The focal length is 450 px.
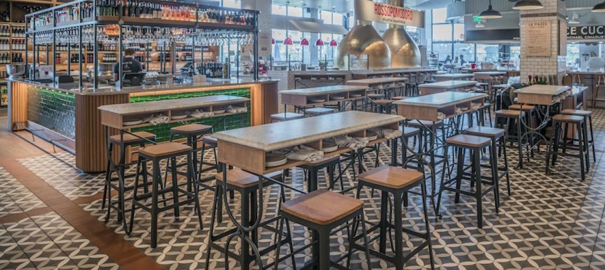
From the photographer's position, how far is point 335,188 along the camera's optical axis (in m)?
4.86

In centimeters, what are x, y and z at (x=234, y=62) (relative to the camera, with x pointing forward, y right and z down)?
(1375, -205, -221)

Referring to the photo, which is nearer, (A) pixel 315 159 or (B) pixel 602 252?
(A) pixel 315 159

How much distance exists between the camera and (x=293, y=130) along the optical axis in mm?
2854

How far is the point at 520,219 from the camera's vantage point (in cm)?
391

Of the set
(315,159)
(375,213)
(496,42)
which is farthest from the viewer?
(496,42)

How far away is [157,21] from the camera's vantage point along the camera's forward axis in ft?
20.9

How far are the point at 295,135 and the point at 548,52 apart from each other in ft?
23.6

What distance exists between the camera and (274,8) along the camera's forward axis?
18844 mm

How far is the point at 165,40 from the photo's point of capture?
8.35m

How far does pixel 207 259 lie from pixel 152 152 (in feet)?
3.33

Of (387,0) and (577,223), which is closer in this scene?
(577,223)

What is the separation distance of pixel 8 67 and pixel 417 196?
7.96 m

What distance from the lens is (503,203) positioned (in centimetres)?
434

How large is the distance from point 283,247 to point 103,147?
325 centimetres

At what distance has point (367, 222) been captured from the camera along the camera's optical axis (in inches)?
146

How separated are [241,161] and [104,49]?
1053cm

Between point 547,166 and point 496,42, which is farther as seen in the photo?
point 496,42

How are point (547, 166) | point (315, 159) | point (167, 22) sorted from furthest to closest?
point (167, 22)
point (547, 166)
point (315, 159)

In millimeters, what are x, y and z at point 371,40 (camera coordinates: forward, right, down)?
(11656, 1785, -2435)

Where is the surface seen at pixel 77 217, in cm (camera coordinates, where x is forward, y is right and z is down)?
(397, -198, 73)

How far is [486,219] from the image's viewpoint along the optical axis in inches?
154

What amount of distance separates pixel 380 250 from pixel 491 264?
0.74 m
